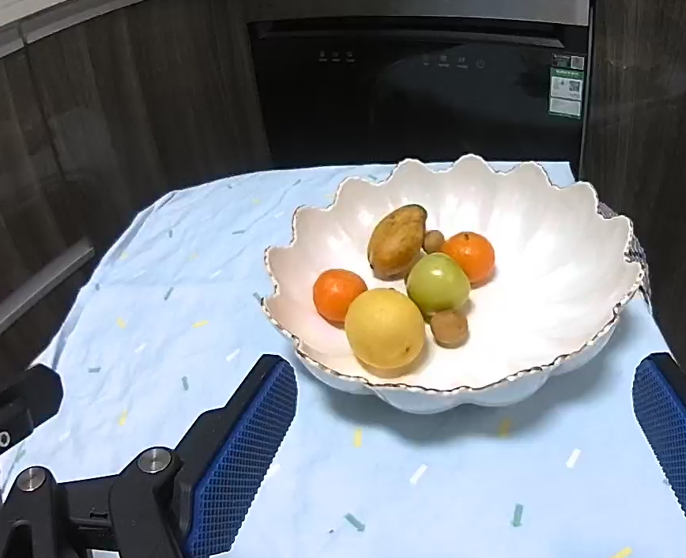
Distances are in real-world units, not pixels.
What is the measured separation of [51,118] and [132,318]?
37.3cm

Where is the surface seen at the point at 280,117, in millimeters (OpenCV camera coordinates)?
(-126, -293, 867)

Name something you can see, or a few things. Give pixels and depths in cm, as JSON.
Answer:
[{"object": "white scalloped bowl", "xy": [537, 265], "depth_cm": 40.0}, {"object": "brown pear-like fruit", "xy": [396, 239], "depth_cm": 41.4}, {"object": "green fruit", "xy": [438, 283], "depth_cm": 35.6}, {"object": "yellow lemon", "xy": [384, 330], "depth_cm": 31.9}]

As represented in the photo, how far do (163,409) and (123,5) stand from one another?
1.986ft

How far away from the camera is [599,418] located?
0.28 m

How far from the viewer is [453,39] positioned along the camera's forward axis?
0.58 meters

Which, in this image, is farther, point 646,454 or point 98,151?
point 98,151

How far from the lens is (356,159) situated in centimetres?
81.8

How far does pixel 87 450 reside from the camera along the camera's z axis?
335 millimetres

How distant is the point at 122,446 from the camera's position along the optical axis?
0.34 m

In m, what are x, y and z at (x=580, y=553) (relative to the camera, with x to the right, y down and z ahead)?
(0.119, 0.158, 0.216)

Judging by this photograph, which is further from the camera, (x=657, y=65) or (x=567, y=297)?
(x=657, y=65)

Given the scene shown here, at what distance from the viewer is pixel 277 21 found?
740mm

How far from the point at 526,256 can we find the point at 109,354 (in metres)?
0.40

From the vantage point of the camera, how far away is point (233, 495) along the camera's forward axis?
0.277 feet

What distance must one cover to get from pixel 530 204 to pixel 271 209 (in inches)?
11.80

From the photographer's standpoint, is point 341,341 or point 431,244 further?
point 431,244

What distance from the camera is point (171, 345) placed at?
0.42 m
